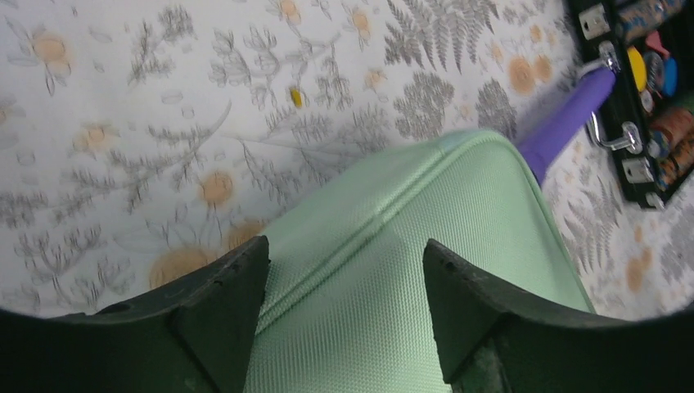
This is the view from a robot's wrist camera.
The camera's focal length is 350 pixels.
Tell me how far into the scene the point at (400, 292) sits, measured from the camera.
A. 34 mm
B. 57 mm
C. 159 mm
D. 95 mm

C

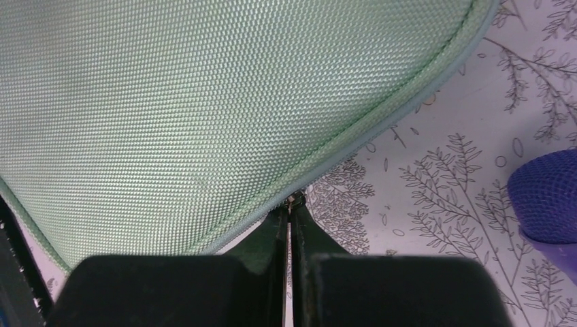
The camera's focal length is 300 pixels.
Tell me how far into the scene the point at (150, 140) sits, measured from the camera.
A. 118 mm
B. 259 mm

A

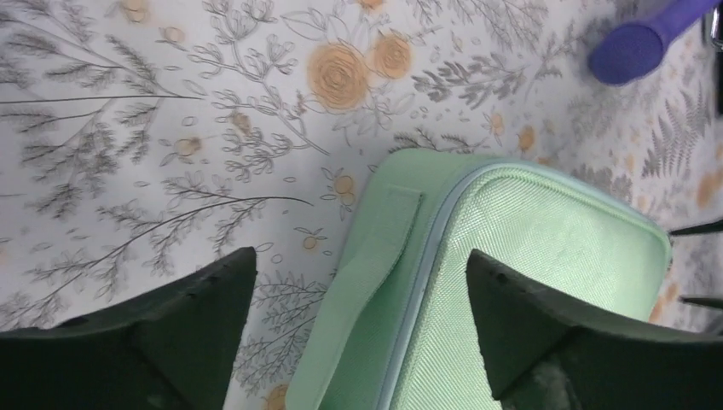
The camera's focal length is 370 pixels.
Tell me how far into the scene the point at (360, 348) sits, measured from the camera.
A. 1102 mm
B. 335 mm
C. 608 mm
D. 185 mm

D

